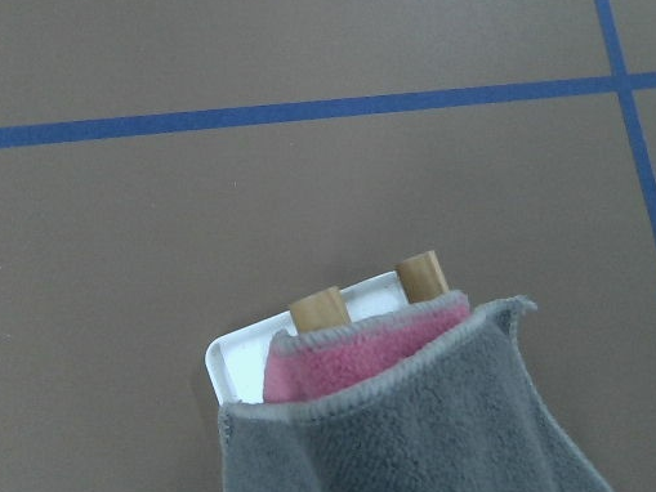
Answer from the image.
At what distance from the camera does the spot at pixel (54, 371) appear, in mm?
270
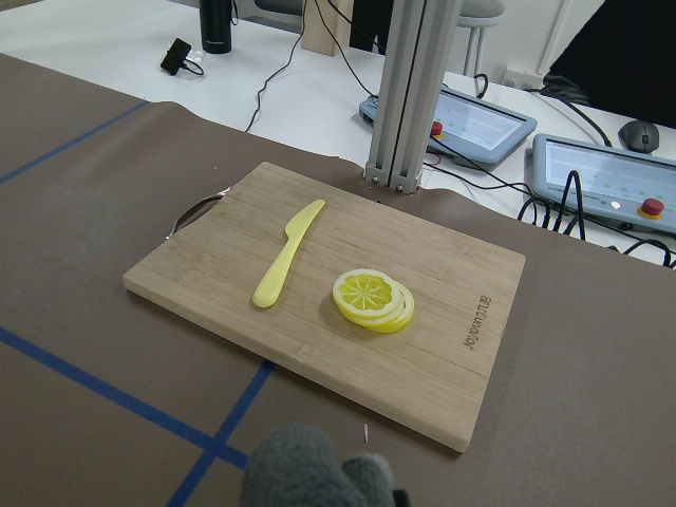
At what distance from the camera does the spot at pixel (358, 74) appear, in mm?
1150
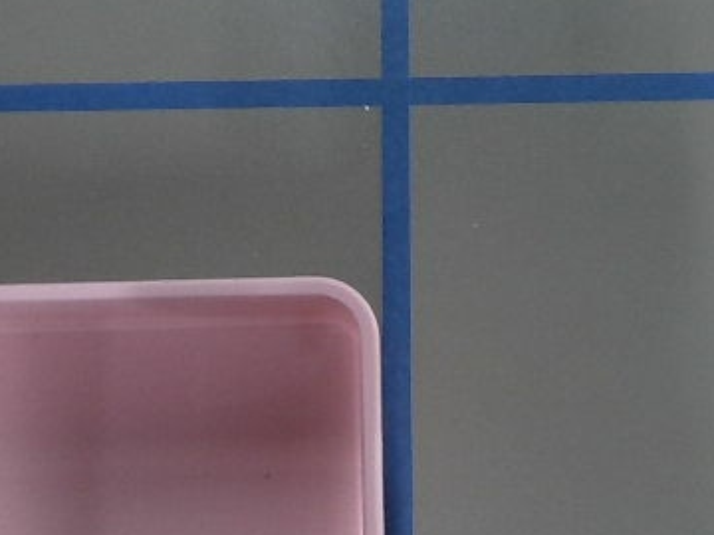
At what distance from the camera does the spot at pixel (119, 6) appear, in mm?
338
